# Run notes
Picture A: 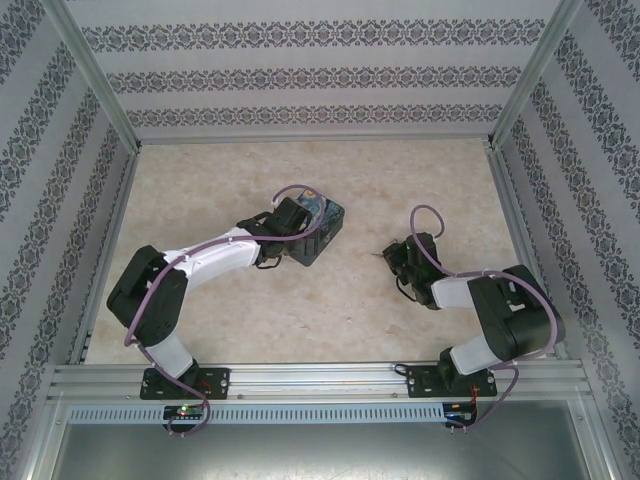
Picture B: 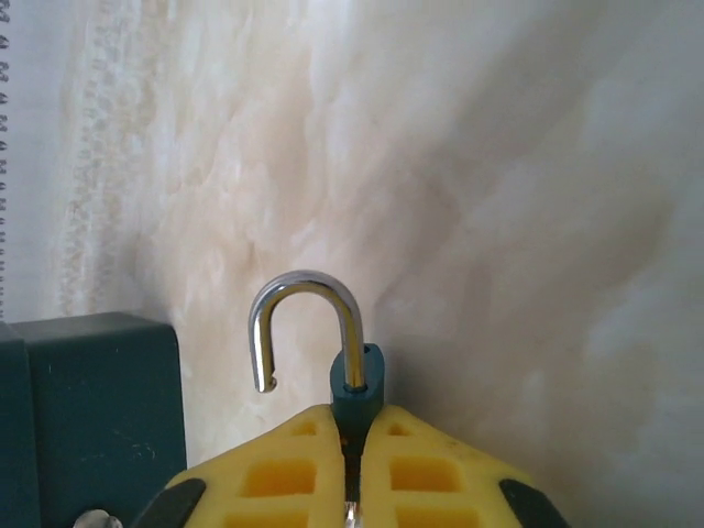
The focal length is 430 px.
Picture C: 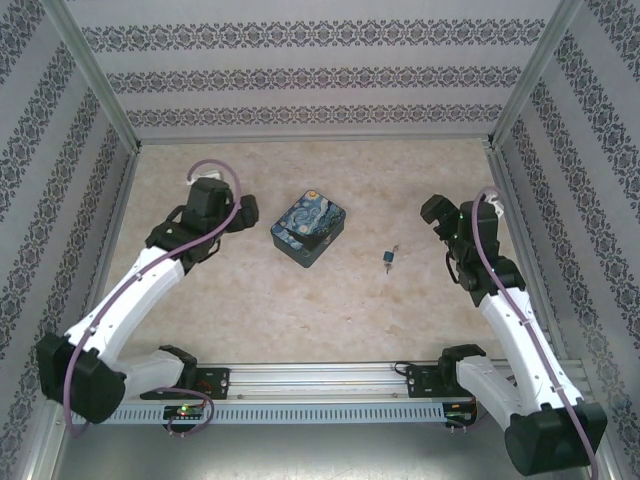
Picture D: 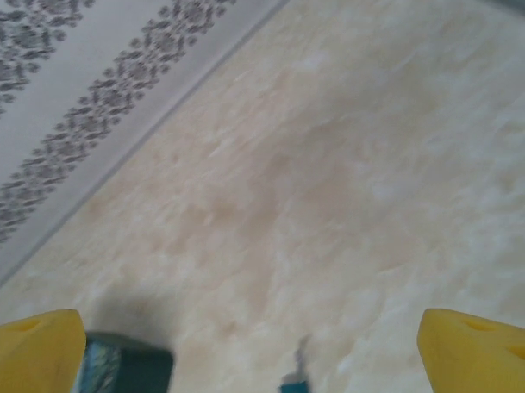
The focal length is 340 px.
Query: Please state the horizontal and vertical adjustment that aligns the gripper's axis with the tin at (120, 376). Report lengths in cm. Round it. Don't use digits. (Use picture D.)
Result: twelve centimetres to the left, then twenty-one centimetres down
